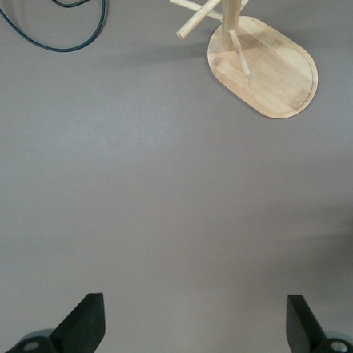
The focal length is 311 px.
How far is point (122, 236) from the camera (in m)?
0.647
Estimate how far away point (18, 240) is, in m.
0.654
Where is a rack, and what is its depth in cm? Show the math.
Location: (276, 76)
Edge pixels: (216, 79), (264, 23)
Span in pixels = √((264 − 216)² + (79 − 23)²) = 74 px
Physical span ≈ 13.1 cm
Depth = focal length × physical span ÷ span in pixels = 311 × 13.1 ÷ 74 = 55.1 cm
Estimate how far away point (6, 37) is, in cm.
58.6
